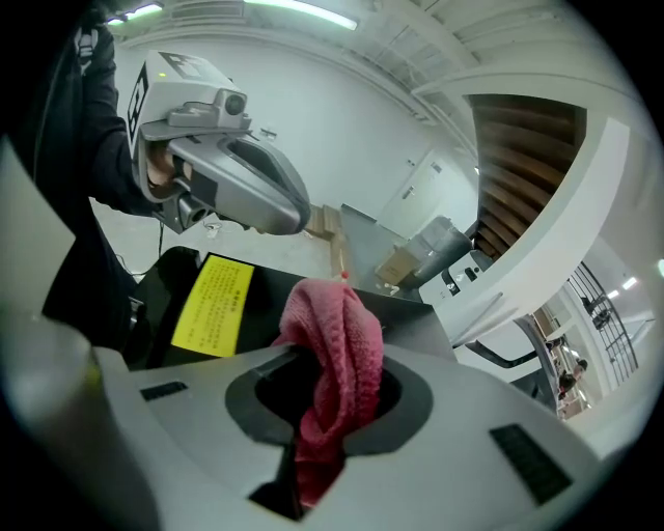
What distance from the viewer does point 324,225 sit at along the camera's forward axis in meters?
2.55

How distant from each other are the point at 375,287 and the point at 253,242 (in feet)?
5.29

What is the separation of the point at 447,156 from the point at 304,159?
2.88 m

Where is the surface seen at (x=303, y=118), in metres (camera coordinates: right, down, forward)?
(-0.445, -2.413, 2.065)

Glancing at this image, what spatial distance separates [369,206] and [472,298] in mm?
2930

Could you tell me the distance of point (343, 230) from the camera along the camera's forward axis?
2645 mm

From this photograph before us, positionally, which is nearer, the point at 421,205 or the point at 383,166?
the point at 383,166

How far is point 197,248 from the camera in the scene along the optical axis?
140.7cm

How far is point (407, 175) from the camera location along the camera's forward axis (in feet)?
9.10

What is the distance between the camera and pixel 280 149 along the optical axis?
239.9 cm

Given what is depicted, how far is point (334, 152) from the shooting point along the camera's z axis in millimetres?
2496

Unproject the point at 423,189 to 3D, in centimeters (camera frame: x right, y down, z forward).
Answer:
(204.2, -159.5, 293.9)

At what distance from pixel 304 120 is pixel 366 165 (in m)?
1.38

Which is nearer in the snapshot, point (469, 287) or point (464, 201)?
point (469, 287)

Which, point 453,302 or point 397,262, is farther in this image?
point 397,262

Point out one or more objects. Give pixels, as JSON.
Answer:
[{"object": "label", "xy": [215, 304]}]

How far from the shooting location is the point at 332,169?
2705 millimetres

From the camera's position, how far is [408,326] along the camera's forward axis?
0.20m
